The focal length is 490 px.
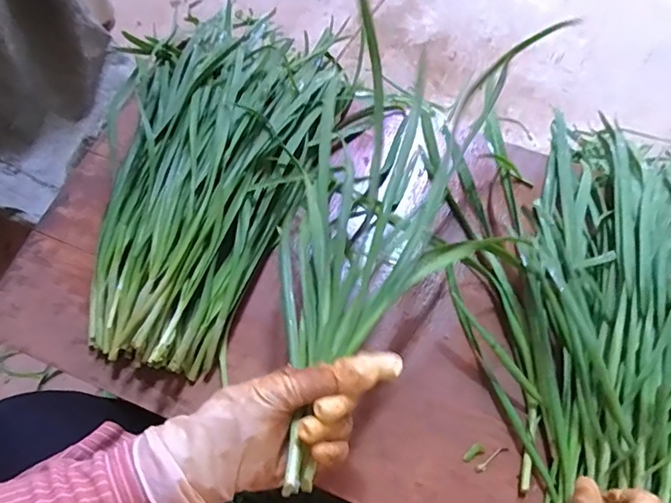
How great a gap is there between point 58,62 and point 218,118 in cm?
60.4

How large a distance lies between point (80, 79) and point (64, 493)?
93.1cm

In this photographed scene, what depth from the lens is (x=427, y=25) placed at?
1.189m

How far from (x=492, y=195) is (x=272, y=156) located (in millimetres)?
245

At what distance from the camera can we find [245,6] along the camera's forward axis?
1.213 m

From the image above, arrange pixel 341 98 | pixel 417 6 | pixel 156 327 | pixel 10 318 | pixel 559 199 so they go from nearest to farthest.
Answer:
pixel 156 327, pixel 10 318, pixel 559 199, pixel 341 98, pixel 417 6

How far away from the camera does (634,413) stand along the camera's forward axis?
400mm

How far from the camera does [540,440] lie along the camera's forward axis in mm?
430

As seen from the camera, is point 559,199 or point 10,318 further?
point 559,199

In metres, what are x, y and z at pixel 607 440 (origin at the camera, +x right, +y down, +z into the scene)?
(0.226, 0.158, 0.397)

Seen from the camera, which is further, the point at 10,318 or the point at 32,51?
the point at 32,51

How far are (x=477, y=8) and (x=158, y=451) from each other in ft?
4.004

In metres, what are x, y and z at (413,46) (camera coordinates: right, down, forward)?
(0.170, -0.439, 1.158)

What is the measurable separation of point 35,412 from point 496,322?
1.367 feet

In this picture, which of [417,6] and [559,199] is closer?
[559,199]

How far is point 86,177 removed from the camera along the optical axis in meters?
0.565

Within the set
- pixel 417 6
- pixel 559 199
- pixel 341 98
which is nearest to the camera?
pixel 559 199

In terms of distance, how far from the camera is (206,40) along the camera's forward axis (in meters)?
0.653

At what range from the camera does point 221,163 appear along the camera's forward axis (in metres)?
0.496

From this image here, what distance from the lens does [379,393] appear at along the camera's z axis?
452 mm

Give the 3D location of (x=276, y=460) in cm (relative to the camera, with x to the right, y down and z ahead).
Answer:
(-3.9, 13.9, 30.8)

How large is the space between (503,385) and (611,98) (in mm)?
894

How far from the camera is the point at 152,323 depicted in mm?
434
